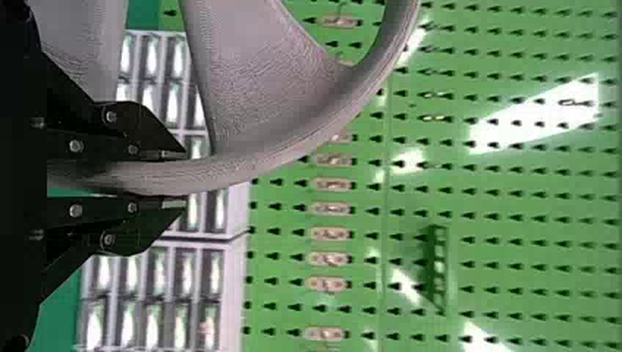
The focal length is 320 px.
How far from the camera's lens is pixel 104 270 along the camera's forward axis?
44.8 cm

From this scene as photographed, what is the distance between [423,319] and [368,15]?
557 millimetres

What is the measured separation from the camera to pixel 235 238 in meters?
0.473

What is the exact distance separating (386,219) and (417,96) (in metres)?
0.232

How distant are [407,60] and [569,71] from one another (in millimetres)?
305

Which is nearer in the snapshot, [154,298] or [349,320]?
[154,298]

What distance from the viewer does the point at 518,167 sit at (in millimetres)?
573

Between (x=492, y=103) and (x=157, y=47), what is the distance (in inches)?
22.96

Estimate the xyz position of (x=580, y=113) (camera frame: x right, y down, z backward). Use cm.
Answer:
(49.3, -12.1, -57.8)

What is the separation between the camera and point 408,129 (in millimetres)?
573

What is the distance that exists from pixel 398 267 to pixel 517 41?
1.555ft

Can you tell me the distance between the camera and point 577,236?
1.836 ft

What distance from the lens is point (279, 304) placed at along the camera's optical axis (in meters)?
0.552

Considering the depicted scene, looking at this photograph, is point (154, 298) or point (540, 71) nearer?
point (154, 298)

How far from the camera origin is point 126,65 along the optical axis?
492 millimetres

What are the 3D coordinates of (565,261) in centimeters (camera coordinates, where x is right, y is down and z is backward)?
(44.9, 14.7, -55.6)

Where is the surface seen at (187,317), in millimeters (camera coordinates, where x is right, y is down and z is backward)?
(-165, 182, -414)

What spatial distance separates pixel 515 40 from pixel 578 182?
0.286 m

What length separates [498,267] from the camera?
0.556m

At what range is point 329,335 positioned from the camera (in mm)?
546
